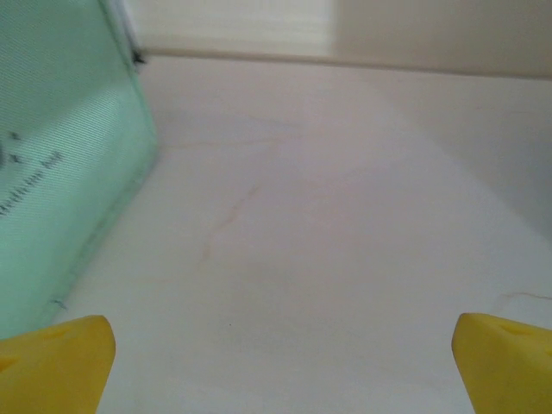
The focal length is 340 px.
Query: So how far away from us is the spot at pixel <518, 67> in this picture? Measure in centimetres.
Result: 42.3 cm.
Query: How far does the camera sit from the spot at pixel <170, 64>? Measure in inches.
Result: 18.5 in.
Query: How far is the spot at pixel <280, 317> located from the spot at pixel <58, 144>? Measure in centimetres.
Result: 18.4 cm.
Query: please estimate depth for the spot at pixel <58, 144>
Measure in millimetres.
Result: 213 mm.
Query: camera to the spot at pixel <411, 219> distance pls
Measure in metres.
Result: 0.279 m.
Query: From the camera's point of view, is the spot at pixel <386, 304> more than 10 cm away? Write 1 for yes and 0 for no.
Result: 1
